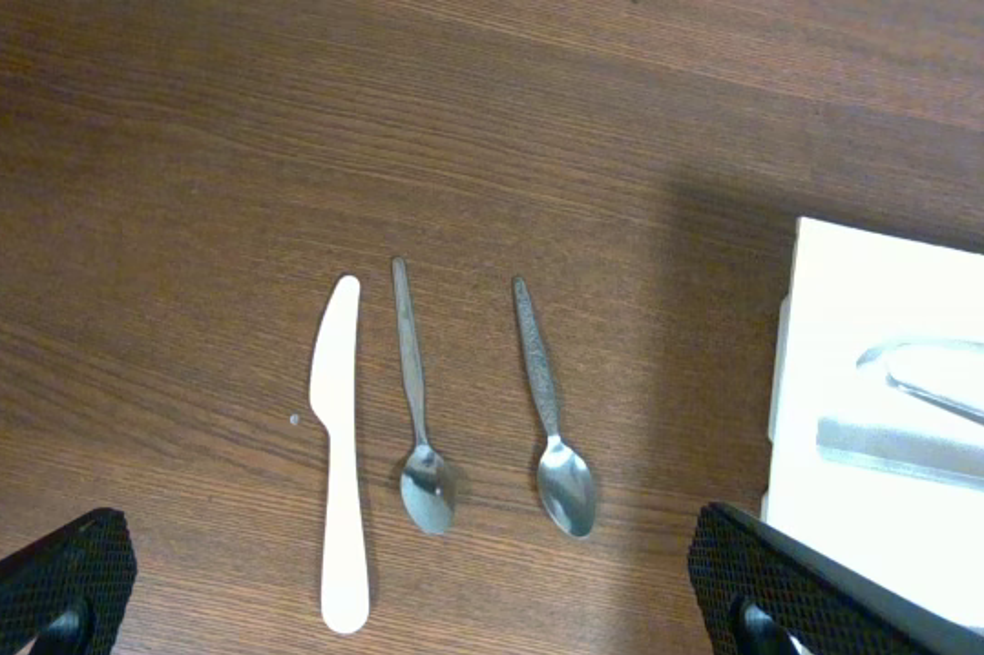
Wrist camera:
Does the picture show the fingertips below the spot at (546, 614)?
No.

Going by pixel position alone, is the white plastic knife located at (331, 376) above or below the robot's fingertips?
In the picture, the white plastic knife located at (331, 376) is above the robot's fingertips.

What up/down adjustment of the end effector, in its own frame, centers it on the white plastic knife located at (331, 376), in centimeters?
Shift 8.3 centimeters down.

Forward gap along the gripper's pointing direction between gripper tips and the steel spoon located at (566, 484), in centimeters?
16.2 centimeters from the fingertips.

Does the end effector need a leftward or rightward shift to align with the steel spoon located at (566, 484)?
Should be right.

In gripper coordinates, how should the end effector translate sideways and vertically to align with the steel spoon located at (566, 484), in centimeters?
The gripper should go 7.6 centimeters right and 12.8 centimeters down.

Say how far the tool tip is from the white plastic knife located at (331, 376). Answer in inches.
I estimate 8.4 inches.

